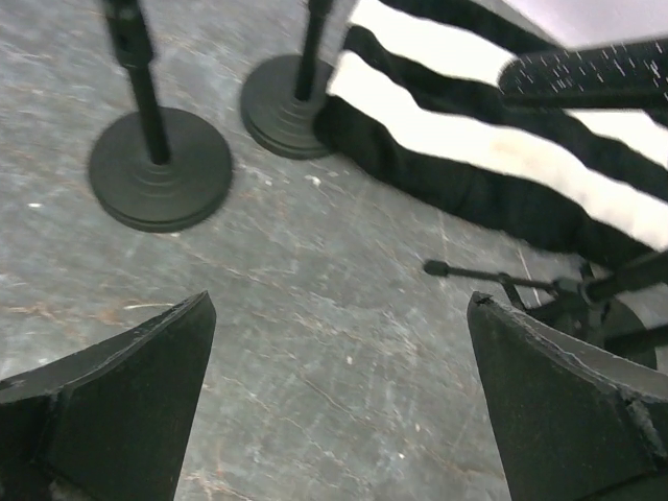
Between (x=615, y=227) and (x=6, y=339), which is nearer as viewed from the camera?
(x=6, y=339)

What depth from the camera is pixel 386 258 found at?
15.34 inches

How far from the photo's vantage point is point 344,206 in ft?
1.313

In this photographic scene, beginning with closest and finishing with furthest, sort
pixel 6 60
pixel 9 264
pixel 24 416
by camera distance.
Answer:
pixel 24 416
pixel 9 264
pixel 6 60

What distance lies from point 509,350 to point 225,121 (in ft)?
1.170

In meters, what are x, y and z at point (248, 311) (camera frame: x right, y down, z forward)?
(-0.065, 0.047, 0.349)

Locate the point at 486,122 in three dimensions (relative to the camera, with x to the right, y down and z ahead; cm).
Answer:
(14.7, -12.3, 42.9)

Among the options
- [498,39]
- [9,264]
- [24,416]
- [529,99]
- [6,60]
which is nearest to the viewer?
[24,416]

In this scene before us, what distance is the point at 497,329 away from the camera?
0.122 m

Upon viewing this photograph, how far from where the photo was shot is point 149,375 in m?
0.102

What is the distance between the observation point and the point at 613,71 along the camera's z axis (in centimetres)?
24.8

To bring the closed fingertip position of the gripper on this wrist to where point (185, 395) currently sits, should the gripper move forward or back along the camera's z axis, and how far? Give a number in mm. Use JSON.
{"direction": "back", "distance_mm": 26}

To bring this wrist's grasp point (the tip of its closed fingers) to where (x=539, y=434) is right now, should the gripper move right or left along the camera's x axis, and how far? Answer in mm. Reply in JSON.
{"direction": "right", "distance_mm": 42}

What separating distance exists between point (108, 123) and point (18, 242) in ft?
0.394

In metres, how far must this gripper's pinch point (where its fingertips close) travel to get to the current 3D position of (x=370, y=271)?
0.234

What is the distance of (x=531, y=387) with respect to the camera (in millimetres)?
99

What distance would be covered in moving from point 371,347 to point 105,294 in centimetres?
20.3

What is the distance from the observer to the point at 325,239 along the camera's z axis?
0.384 metres

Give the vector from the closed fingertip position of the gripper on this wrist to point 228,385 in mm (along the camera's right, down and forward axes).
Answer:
(-78, 80, 177)

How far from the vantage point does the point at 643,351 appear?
34.7cm

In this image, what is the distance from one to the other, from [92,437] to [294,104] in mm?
363

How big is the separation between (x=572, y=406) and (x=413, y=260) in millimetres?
314

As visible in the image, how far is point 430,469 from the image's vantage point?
333 millimetres

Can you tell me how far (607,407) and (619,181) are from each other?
0.451 meters

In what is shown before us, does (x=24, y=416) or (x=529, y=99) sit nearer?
(x=24, y=416)

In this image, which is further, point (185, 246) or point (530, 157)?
point (530, 157)

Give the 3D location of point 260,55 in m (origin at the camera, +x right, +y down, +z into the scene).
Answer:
(-0.072, -0.191, 0.444)
